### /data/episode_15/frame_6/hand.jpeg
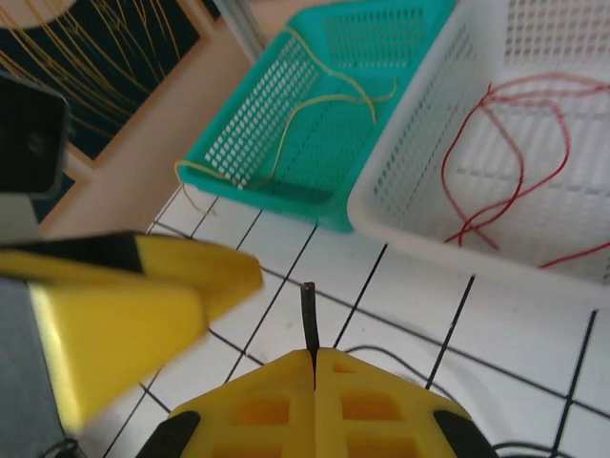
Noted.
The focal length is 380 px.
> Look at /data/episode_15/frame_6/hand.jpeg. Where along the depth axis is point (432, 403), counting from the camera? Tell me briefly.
6.5cm.
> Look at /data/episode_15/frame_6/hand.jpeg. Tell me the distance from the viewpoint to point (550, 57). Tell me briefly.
Estimated at 44.4cm.
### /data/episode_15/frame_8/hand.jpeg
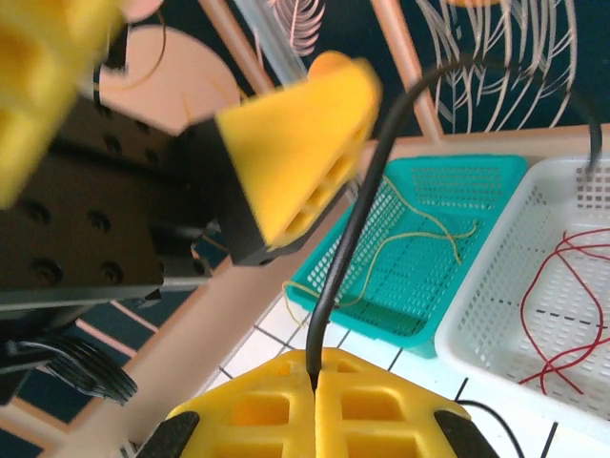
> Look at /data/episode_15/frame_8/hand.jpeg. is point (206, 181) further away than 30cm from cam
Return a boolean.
False
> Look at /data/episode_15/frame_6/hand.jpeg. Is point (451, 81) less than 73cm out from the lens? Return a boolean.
True
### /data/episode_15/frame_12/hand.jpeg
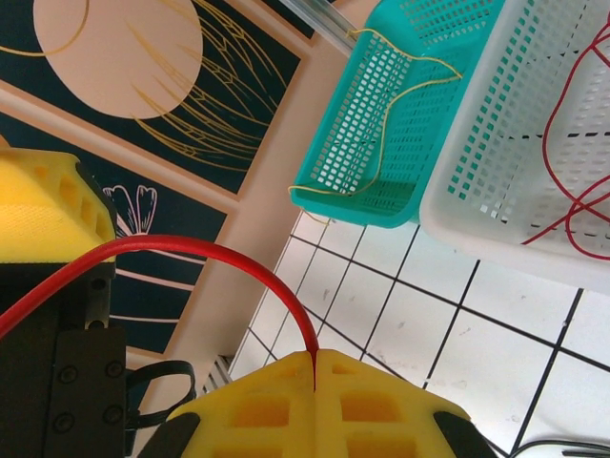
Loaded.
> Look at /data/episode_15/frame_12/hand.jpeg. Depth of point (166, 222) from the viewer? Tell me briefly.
Maybe 70.4cm.
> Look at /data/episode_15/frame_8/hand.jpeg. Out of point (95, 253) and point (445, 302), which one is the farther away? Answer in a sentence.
Point (445, 302) is further.
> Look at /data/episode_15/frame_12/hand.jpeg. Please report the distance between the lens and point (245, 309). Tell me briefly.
Estimated at 80.7cm.
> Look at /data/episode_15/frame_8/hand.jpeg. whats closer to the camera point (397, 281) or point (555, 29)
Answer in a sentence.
The closer one is point (555, 29).
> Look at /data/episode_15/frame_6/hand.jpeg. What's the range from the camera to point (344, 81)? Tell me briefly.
Around 61.4cm.
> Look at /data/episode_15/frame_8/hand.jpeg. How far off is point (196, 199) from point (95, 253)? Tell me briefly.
roughly 5.6cm
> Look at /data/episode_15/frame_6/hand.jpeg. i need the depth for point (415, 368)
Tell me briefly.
Approximately 35.2cm.
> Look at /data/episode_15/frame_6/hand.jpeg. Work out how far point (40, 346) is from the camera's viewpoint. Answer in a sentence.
It's about 8.2cm away.
